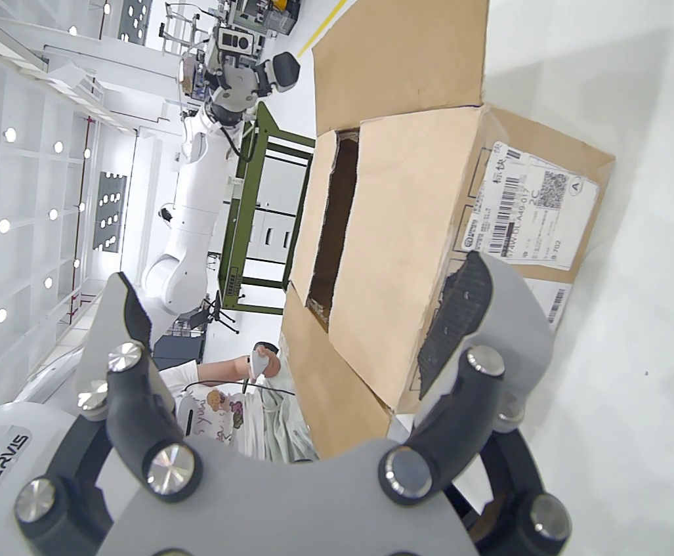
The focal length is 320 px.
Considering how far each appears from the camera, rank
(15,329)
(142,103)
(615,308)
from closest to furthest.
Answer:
(615,308) → (15,329) → (142,103)

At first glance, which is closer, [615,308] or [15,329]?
[615,308]

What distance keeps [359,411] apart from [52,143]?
7.37 m

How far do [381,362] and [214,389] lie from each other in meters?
0.86

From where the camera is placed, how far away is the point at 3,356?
169.80 inches

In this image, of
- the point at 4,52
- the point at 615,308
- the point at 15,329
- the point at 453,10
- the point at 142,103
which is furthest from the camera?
the point at 142,103

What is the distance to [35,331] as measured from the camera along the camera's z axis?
5.04 m

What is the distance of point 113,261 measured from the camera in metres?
6.32

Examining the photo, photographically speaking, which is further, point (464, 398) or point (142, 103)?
point (142, 103)

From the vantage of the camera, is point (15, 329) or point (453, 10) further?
point (15, 329)

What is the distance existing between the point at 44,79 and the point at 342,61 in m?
6.77

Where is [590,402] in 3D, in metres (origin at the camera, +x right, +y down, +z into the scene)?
(0.215, 0.106, 0.278)

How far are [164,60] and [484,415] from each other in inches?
254.88

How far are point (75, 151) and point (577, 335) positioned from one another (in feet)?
26.62

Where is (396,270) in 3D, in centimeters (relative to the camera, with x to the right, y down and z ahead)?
(4.7, -0.6, 26.1)

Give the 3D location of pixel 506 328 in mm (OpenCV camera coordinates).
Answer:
(44, 13, 86)

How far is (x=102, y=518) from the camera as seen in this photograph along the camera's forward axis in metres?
0.06

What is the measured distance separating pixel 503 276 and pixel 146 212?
7.56 m

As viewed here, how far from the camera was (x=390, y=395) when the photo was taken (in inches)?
10.37

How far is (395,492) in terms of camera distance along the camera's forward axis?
6.0 centimetres

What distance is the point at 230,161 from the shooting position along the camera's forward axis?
0.54 m

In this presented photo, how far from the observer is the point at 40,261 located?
16.664 feet

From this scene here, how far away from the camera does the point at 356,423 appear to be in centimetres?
30.3
